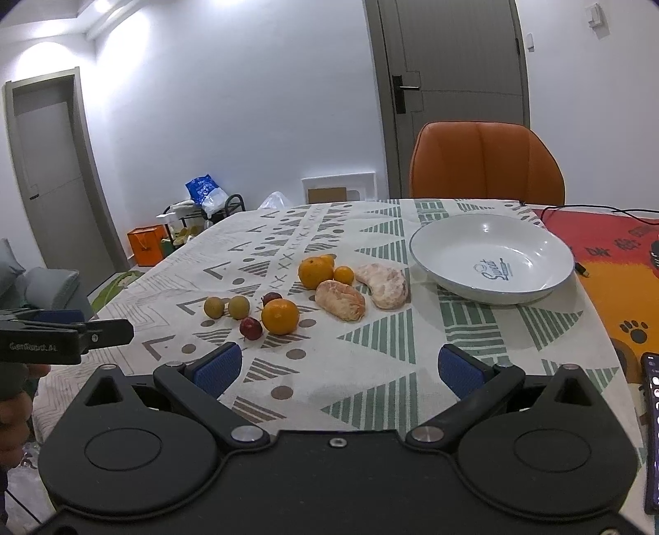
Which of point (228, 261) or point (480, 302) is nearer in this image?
point (480, 302)

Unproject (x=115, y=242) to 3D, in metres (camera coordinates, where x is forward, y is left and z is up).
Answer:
(2.260, 2.040, 0.265)

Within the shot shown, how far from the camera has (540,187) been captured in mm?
727

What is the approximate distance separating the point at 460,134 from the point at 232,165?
5.353 ft

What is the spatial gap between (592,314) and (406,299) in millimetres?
213

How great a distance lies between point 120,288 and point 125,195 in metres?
0.868

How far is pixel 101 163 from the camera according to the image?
201.3cm

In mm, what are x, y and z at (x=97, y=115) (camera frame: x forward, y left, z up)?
(1823, 2135, 1386)

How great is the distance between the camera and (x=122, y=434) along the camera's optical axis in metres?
0.046

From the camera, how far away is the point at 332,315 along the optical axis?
0.329 metres

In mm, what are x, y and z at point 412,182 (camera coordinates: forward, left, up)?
(768, -195, 232)

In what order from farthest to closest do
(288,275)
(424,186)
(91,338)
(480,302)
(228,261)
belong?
(424,186) → (228,261) → (288,275) → (480,302) → (91,338)

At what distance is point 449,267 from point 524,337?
0.466 ft

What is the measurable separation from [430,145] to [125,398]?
86.7cm

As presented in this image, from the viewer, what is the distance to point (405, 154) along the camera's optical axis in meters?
1.689

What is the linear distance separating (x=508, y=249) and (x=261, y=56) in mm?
1885

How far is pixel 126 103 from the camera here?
5.935ft

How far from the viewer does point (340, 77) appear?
153.7cm

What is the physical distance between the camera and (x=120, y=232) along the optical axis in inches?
91.91

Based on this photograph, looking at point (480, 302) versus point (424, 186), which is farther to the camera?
point (424, 186)

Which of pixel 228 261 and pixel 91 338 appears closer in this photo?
pixel 91 338

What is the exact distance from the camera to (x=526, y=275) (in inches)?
12.83

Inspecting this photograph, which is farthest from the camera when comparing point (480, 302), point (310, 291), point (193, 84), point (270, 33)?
point (193, 84)
